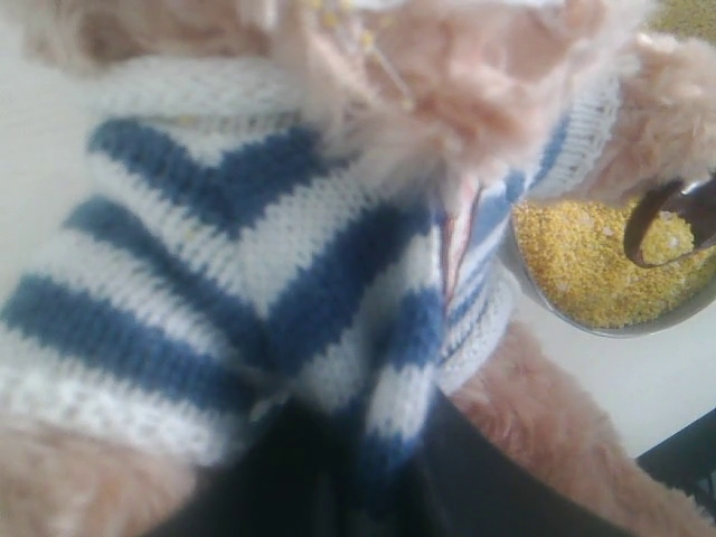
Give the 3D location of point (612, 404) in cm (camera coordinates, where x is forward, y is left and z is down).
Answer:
(34.1, -15.7, 9.9)

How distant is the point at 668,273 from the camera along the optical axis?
0.259 m

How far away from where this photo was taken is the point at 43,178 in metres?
0.218

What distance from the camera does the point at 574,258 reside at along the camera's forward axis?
236 mm

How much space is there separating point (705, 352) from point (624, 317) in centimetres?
14.8

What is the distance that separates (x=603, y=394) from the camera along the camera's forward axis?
33.6cm

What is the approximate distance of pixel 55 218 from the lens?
0.728 feet

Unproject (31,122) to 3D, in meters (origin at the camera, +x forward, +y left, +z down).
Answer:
(0.213, 0.124, -0.046)

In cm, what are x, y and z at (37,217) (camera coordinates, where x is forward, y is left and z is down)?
(22.0, 12.6, -1.0)

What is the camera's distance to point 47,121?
21.5cm

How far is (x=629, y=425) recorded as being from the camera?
349mm

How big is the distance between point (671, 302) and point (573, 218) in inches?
2.92

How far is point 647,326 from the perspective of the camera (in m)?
0.257

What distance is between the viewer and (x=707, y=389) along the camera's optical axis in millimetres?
363

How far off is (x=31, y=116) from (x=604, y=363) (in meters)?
0.320
